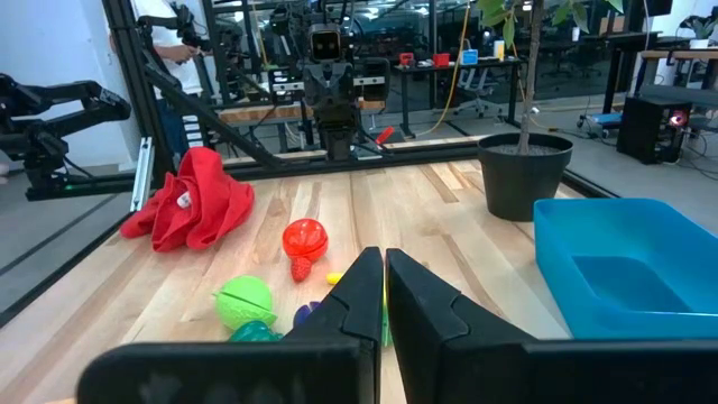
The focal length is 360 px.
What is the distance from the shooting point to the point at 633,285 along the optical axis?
35.2cm

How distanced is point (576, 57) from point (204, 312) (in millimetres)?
5485

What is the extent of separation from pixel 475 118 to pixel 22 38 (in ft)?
14.747

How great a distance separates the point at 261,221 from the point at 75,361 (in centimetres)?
28.1

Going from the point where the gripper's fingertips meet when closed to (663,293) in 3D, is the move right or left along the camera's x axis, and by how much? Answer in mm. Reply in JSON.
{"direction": "right", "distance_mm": 279}

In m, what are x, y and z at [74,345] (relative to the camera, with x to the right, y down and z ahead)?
(-0.261, 0.134, 0.335)

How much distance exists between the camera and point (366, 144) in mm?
788

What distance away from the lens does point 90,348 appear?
32.9cm

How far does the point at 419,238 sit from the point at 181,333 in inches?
11.29

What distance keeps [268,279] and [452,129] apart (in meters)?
3.817

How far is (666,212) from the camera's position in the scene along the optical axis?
360 mm

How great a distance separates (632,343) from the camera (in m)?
0.035

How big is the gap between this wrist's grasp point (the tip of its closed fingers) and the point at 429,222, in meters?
0.408

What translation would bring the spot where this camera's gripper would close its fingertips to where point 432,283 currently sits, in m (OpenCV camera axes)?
(0.006, 0.000, -0.029)

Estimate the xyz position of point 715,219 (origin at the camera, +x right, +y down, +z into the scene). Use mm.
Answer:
(2006, 106, 2020)

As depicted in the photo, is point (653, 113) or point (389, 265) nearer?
point (389, 265)

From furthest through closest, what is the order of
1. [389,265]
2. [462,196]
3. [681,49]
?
[681,49] > [462,196] > [389,265]

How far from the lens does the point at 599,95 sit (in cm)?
466.2

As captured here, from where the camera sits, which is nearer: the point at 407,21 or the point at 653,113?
the point at 653,113

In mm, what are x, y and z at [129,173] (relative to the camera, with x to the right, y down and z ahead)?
(-483, -58, 773)

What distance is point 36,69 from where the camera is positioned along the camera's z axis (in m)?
3.156

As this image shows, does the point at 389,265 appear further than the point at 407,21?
No

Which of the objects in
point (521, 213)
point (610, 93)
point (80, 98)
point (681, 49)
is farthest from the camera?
point (610, 93)

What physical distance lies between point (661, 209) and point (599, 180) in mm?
2734

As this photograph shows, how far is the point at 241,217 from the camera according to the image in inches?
20.96

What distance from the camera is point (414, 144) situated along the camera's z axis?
2.766 feet

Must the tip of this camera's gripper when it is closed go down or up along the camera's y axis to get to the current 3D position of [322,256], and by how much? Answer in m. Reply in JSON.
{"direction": "down", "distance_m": 0.050}
